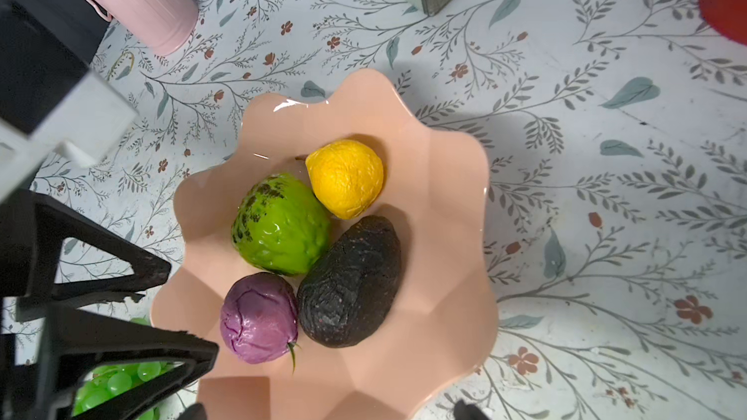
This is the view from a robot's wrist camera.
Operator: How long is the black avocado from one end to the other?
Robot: 83 mm.
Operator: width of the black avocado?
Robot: Around 55 mm across.
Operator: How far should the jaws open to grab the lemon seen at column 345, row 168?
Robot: About 51 mm across.
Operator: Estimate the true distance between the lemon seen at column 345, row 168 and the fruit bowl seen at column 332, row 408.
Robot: The distance is about 147 mm.
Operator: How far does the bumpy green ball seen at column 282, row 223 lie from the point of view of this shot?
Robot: The bumpy green ball seen at column 282, row 223 sits about 223 mm away.
